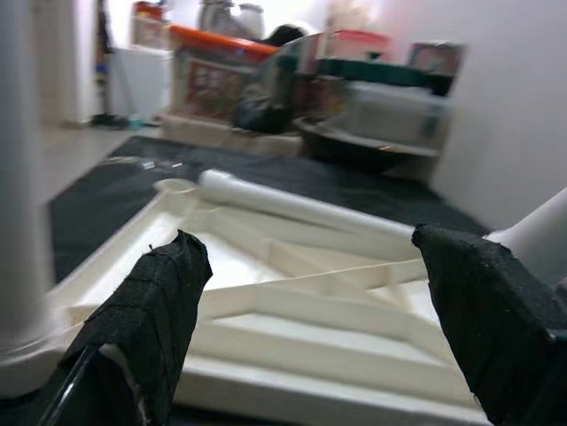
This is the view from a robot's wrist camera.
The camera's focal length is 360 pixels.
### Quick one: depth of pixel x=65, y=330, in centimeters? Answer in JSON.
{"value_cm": 23.8}

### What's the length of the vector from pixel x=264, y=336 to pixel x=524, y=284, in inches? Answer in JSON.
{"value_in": 8.3}

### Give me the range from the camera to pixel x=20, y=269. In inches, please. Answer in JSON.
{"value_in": 7.4}

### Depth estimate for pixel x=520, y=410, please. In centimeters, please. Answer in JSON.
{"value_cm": 6.4}

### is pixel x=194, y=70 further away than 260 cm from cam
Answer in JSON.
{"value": false}

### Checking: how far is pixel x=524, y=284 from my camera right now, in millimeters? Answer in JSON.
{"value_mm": 68}

